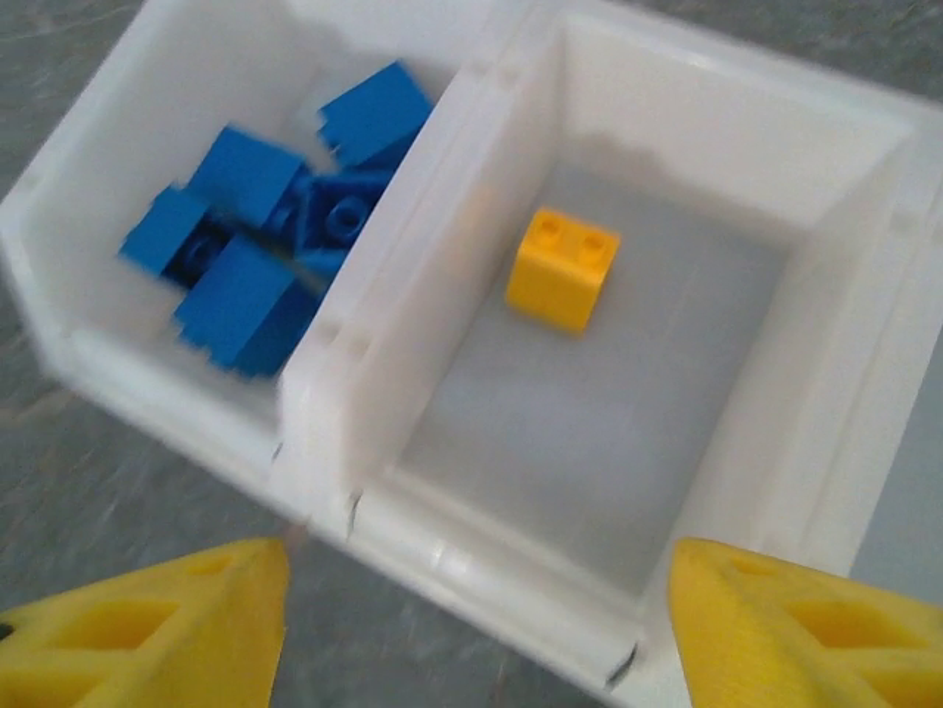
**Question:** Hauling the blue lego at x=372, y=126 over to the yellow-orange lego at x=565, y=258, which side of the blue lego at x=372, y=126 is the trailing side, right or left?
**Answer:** left

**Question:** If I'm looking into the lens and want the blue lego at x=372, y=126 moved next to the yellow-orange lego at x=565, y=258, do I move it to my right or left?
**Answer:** left

